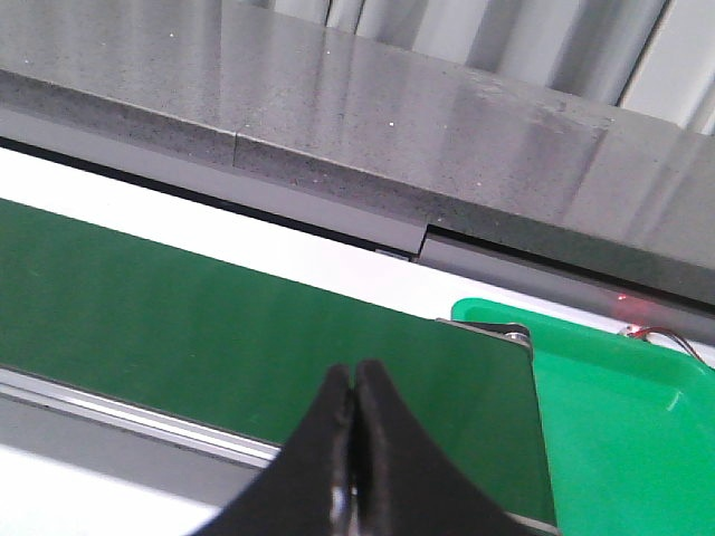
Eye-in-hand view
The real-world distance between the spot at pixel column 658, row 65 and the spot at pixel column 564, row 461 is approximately 0.888 m.
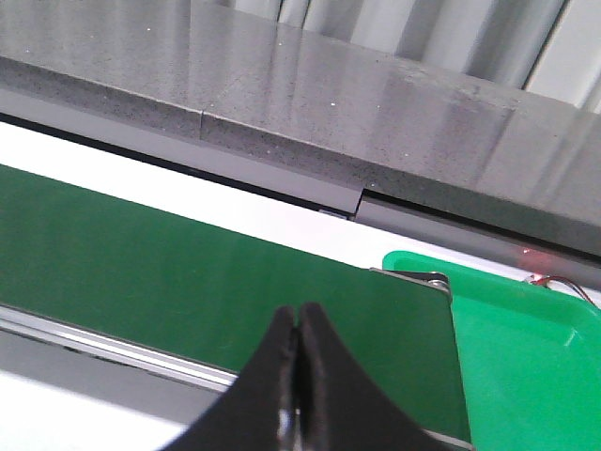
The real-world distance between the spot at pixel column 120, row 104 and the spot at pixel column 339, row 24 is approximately 0.650 m.
